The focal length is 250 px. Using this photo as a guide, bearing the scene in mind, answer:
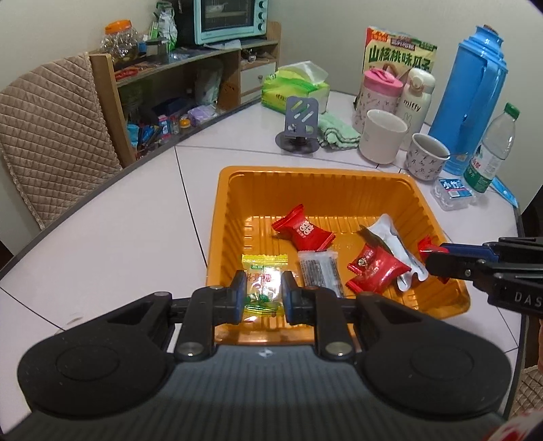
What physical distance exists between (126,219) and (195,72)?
3.655 ft

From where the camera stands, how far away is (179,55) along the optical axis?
0.809m

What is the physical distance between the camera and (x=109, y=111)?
0.720 m

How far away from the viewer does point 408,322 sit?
71 mm

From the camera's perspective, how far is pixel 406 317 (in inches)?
2.87

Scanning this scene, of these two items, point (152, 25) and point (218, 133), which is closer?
point (218, 133)

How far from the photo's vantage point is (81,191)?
81.6 cm

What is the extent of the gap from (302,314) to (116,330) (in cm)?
7.0

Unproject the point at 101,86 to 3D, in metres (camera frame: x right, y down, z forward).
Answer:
(-0.560, -0.437, 0.648)

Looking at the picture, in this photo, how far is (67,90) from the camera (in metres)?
0.588

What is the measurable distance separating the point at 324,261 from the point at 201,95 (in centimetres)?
113.7

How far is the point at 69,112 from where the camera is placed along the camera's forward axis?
636mm

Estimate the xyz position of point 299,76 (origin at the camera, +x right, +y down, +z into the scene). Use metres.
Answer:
(0.077, -0.313, 0.511)

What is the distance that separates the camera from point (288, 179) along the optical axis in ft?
1.046

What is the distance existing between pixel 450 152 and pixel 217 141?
505mm

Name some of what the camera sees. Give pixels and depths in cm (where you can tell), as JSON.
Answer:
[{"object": "phone stand", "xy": [299, 125], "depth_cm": 42.8}, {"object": "orange tray", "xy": [305, 179], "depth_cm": 32.0}, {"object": "red candy", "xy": [425, 245], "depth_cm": 17.5}, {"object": "green cloth", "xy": [335, 130], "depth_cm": 45.4}, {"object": "blue thermos", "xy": [471, 98]}, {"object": "yellow snack packet", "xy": [265, 271], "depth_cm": 15.4}]

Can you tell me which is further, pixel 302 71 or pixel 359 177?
pixel 302 71

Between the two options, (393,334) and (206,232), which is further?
(206,232)
